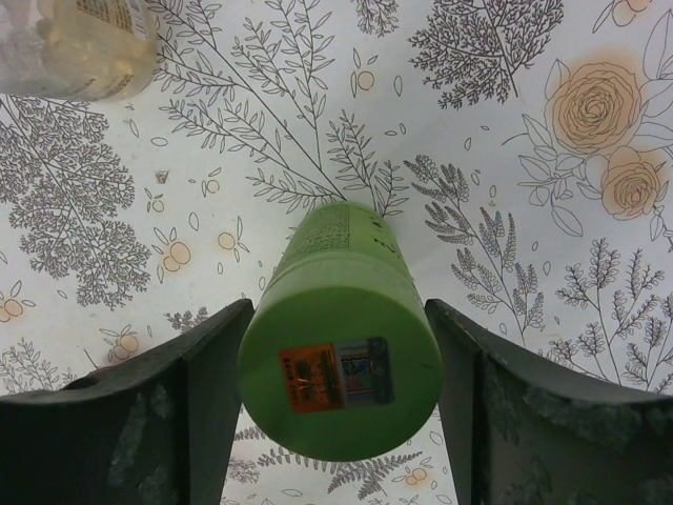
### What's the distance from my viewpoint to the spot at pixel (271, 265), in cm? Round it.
Roughly 20 cm from the viewpoint.

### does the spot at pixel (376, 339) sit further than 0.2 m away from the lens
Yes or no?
No.

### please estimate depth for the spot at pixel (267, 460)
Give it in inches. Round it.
About 9 in.

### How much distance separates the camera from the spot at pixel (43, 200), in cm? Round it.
It's 19 cm away.

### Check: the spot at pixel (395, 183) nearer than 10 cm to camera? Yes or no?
No.

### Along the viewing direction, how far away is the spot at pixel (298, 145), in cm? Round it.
Roughly 18 cm from the viewpoint.

